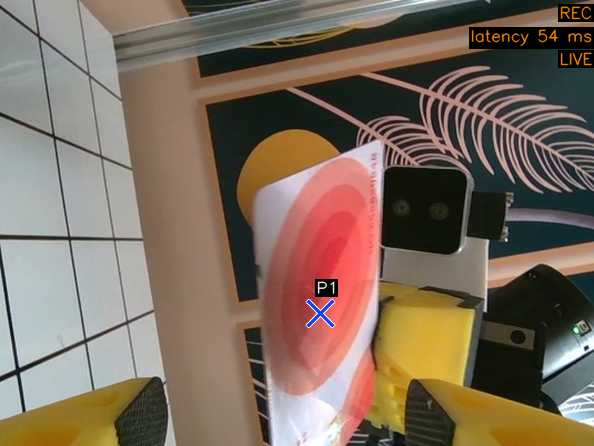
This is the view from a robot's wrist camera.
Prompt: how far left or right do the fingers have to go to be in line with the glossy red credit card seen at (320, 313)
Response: right by 0.3 in

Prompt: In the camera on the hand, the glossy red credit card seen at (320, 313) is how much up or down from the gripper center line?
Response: up by 0.5 in

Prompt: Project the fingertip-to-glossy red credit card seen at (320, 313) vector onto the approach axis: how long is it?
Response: 0.5 in

